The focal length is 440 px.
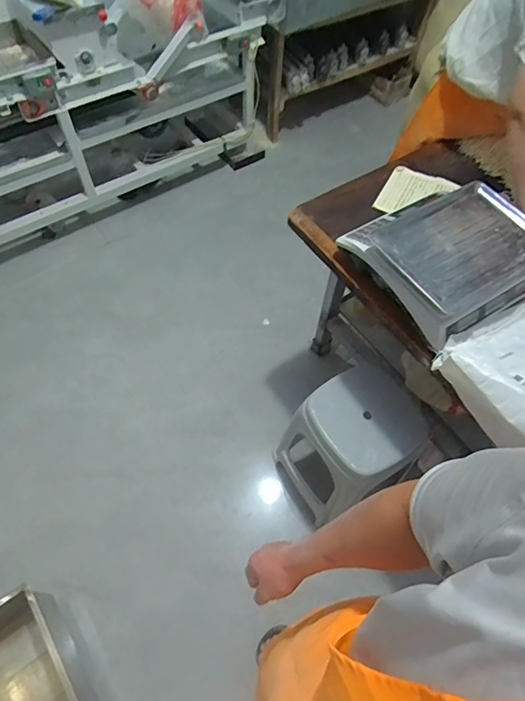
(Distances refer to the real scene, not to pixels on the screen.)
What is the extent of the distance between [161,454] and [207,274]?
35.27 inches

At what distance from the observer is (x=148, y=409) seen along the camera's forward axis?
1.572 metres

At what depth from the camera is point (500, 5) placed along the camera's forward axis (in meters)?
1.060

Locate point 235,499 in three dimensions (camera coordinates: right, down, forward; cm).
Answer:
(-9.1, 49.8, 148.5)

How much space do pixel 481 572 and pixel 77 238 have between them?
217.7 cm

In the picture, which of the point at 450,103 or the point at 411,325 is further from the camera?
the point at 450,103

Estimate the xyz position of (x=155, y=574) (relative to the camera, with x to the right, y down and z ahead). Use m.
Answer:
(-0.334, 0.698, 1.383)

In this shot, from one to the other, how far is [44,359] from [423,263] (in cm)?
133.8

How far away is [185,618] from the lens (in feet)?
4.377

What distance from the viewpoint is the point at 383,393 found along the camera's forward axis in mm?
1211

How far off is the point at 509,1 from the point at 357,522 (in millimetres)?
1219

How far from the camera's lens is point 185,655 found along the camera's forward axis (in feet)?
4.210

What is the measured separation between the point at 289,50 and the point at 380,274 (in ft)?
6.641

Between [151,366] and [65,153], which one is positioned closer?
[151,366]

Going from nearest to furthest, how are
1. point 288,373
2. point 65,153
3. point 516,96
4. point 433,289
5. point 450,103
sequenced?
point 433,289, point 516,96, point 450,103, point 288,373, point 65,153

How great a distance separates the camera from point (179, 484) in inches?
58.70

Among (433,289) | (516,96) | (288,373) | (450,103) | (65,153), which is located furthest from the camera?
(65,153)

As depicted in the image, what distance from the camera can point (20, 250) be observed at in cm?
205.8

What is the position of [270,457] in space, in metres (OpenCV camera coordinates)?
(0.029, 0.392, 1.623)

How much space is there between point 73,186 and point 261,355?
1155 mm

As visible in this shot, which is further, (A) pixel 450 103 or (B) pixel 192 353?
(B) pixel 192 353

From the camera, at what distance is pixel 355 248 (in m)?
0.959

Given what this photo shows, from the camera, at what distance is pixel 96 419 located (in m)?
1.546
